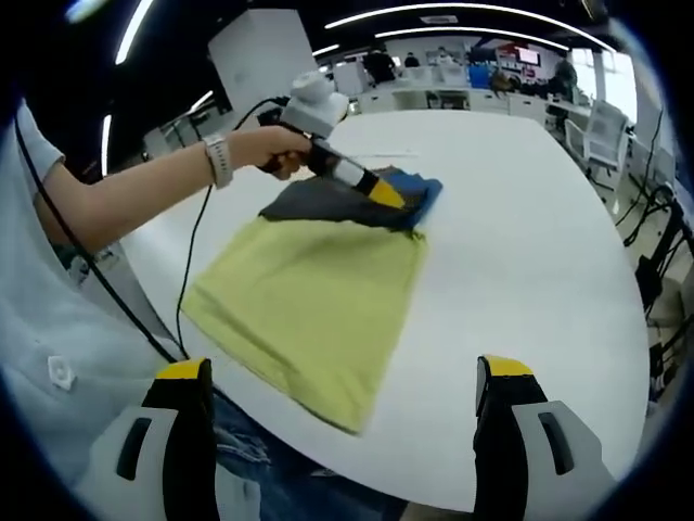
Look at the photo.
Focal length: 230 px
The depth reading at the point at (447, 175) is 39.1 cm.
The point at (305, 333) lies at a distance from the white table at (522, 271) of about 25.9 cm.
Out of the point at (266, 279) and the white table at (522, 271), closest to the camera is the white table at (522, 271).
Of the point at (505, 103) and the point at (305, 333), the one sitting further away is the point at (505, 103).
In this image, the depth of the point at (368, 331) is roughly 21.8 cm.
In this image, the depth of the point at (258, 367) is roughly 22.0 cm.
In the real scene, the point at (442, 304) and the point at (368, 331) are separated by 8.2 cm, point to point.
